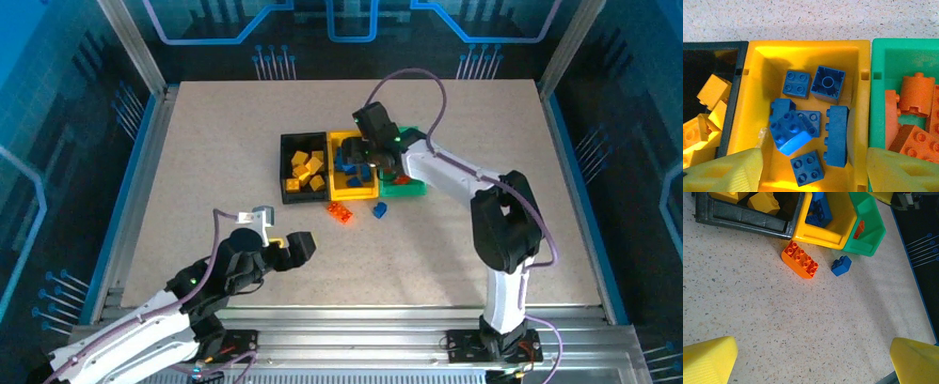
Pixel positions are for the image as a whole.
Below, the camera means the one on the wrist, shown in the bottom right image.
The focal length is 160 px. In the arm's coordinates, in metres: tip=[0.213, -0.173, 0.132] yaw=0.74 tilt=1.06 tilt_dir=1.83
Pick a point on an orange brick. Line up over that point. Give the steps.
Orange brick: at (800, 259)
Where the gripper would land: (746, 349)
Error right in the image ≈ 0.051 m
Error up in the image ≈ 0.134 m
Image right, in the arm's axes = (cos(yaw), sin(yaw)) = (cos(0.74), sin(0.74)) = (0.738, 0.674)
Image up, in the arm's axes = (-sin(yaw), cos(yaw)) = (-0.674, 0.738)
Move = error right × image right + error up × image up = 0.051 × (0.738, 0.674) + 0.134 × (-0.674, 0.738) = (-0.053, 0.133) m
Goal = tip + move = (0.213, -0.173) + (-0.053, 0.133) = (0.160, -0.040) m
Length of the move = √((-0.053)² + 0.133²) = 0.143 m
Lined up to begin with (within 0.02 m)? 0.143 ≥ 0.02, so no
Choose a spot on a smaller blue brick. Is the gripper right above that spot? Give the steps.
Smaller blue brick: at (841, 265)
Where the gripper would land: (746, 349)
Error right in the image ≈ 0.142 m
Error up in the image ≈ 0.154 m
Image right, in the arm's axes = (cos(yaw), sin(yaw)) = (cos(0.74), sin(0.74)) = (0.738, 0.674)
Image up, in the arm's axes = (-sin(yaw), cos(yaw)) = (-0.674, 0.738)
Move = error right × image right + error up × image up = 0.142 × (0.738, 0.674) + 0.154 × (-0.674, 0.738) = (0.001, 0.209) m
Goal = tip + move = (0.213, -0.173) + (0.001, 0.209) = (0.214, 0.036) m
Length of the move = √(0.001² + 0.209²) = 0.209 m
Lined up (within 0.02 m)? 0.209 ≥ 0.02, so no
